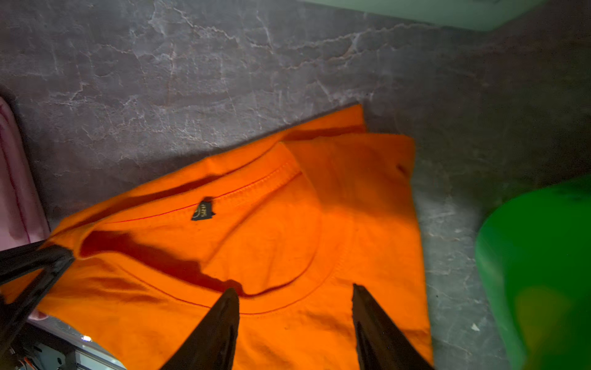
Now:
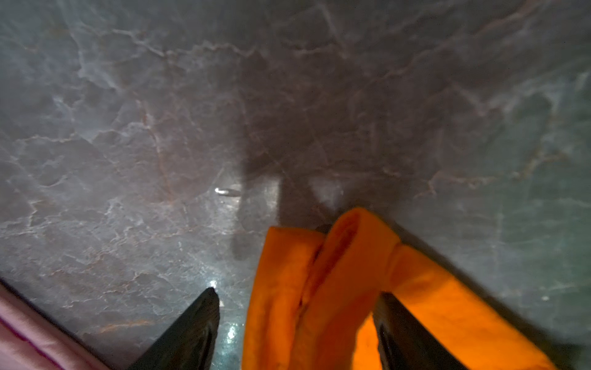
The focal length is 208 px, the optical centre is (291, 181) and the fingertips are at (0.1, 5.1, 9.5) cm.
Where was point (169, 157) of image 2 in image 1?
[175, 79]
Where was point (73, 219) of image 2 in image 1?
[101, 102]
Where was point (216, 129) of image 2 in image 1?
[205, 70]
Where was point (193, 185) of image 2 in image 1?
[182, 100]
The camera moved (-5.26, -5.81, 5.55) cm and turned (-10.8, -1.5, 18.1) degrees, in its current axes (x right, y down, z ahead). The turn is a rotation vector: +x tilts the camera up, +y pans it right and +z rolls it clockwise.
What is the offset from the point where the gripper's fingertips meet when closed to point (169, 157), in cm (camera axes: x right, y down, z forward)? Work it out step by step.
Match in image 1: (175, 79)
Lens distortion: small, but non-square pixels can throw off triangulation
Depth by eye ~ 8.5 cm
Right of the camera = (x - centre x) * depth / focal length = (169 - 291) * 8.5 / 208 = -5.0 cm
Down from the camera = (y - centre y) * depth / focal length = (157 - 181) * 8.5 / 208 = -1.0 cm
From the fingertips = (right, down, depth) - fingertips = (-5.0, -1.0, 8.5) - (0.1, 5.1, 9.5) = (-5.1, -6.1, -1.0) cm
Between the fingers? no
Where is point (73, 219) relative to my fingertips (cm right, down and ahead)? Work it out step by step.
Match in image 1: (101, 102)
Lens distortion: small, but non-square pixels can throw off triangulation
Depth by eye ~ 10.7 cm
Right of the camera ~ -11.3 cm
Down from the camera ~ 1.8 cm
From the fingertips = (right, down, depth) - fingertips = (-11.3, 1.8, 10.7) - (0.1, 5.1, 9.5) = (-11.4, -3.3, 1.2) cm
Between the fingers? no
